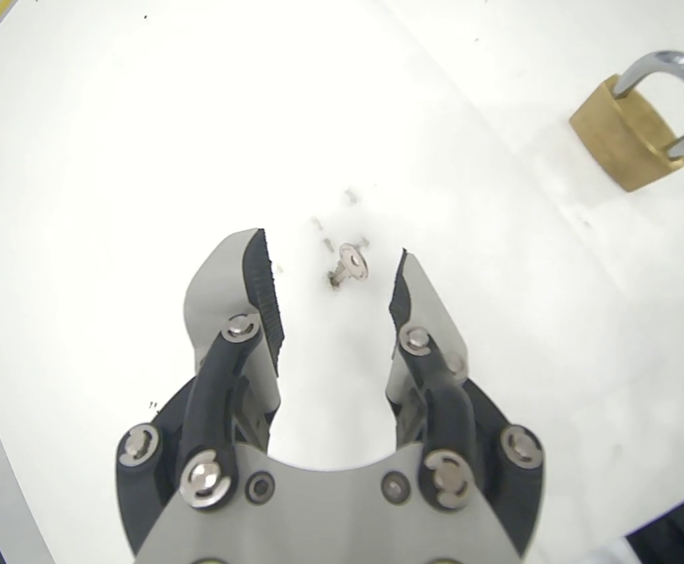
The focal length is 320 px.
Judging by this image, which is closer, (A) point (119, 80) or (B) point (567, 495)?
(B) point (567, 495)

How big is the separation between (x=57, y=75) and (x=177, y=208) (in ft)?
0.58

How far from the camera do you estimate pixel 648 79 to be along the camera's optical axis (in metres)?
0.14

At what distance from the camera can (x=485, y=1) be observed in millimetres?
158

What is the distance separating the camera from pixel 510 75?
0.511ft

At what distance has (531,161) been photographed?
0.504ft

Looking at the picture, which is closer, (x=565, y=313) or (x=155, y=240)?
(x=565, y=313)

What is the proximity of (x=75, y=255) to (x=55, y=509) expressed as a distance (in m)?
0.20

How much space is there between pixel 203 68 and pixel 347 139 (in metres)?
0.12

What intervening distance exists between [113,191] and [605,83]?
0.949ft

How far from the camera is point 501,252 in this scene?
0.16 m

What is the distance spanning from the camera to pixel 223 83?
197 mm

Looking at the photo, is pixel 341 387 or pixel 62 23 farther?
pixel 62 23

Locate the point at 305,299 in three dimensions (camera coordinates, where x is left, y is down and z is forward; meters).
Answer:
(0.021, 0.010, 0.182)

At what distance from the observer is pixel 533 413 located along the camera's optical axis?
15.1 cm

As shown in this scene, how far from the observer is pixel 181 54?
0.673 feet

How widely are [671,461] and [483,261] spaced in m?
0.12

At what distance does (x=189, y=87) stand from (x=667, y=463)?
0.34 metres

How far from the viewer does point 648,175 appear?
0.13 meters

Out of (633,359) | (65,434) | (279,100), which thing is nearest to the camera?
(633,359)

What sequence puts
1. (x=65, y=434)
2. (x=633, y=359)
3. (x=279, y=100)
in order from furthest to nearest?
1. (x=65, y=434)
2. (x=279, y=100)
3. (x=633, y=359)

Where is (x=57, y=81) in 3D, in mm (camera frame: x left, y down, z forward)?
(234, -164, 234)

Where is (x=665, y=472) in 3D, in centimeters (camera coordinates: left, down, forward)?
(-14.7, 8.7, 13.7)
